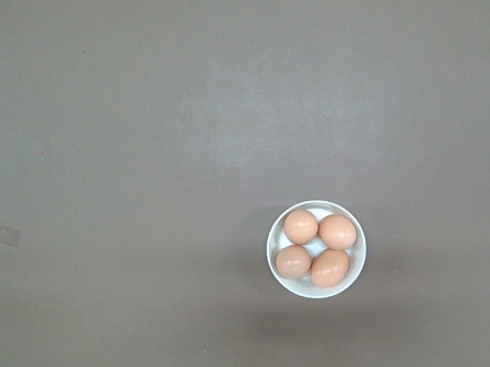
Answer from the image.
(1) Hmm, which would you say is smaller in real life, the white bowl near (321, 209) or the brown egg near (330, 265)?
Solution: The brown egg
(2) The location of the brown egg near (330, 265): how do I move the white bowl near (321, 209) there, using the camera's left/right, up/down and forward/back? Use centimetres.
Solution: Right by 1.0 cm, down by 7.0 cm, back by 2.7 cm
